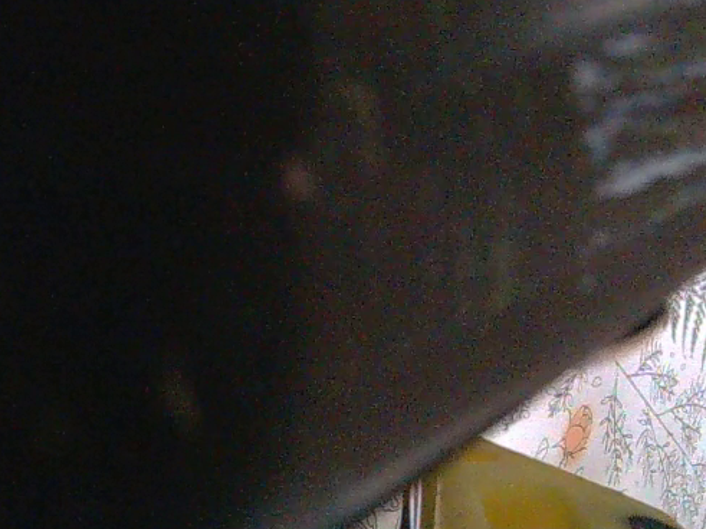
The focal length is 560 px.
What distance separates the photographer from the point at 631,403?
23.6 centimetres

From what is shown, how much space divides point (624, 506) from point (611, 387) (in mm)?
172

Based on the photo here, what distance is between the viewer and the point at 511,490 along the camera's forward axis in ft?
0.238

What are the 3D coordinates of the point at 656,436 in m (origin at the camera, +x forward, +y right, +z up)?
(0.257, 0.136, -0.077)

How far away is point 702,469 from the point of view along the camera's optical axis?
0.996ft

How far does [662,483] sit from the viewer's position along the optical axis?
0.879 ft

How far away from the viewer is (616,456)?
232mm

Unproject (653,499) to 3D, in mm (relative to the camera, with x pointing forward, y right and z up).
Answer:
(262, 136, -107)

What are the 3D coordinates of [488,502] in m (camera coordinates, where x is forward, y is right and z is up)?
(0.072, 0.017, -0.030)

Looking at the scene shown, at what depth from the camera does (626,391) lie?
23.1 centimetres

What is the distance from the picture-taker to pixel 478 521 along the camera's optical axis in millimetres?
65

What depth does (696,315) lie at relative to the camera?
0.909 feet

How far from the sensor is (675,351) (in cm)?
26.3

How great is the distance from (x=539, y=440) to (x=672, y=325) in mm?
110
